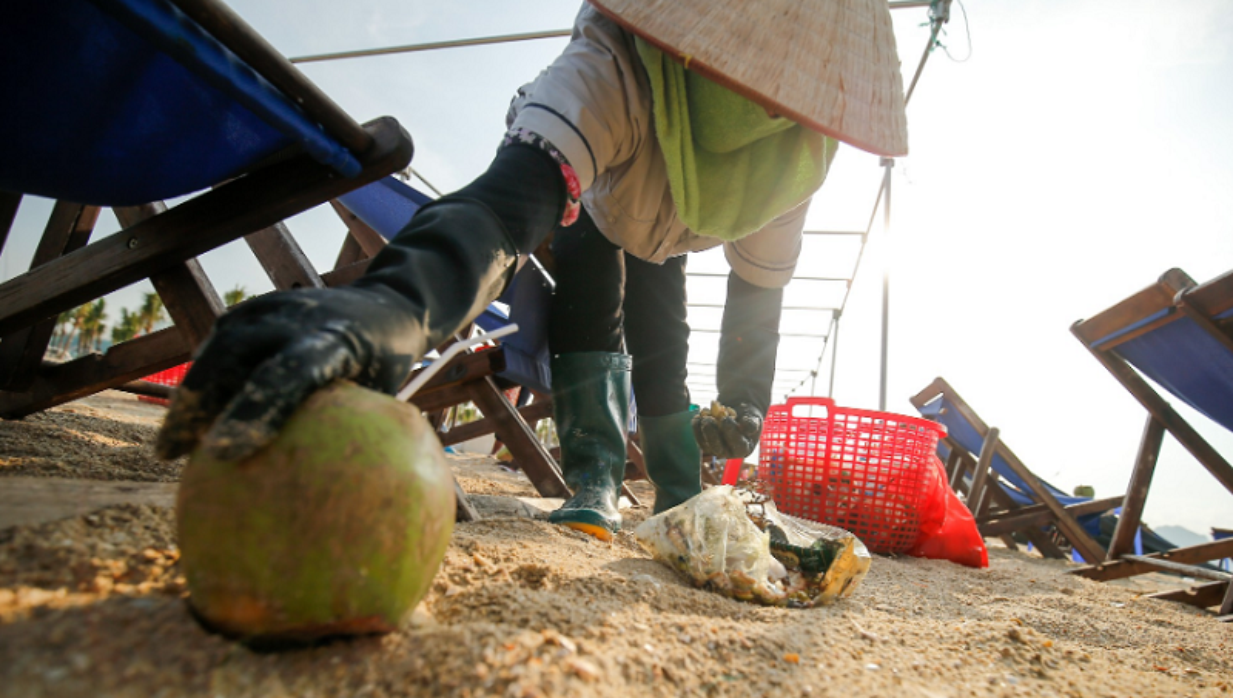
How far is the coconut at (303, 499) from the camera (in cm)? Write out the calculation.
Edges: (175, 509), (456, 509)
True size ≈ 26.2 cm
Size in pixels = 456 - 175 = 281 px
Focal length ≈ 590 px
Depth = focal length · true size / size in pixels = 590 · 26.2 / 281 = 55.0 cm
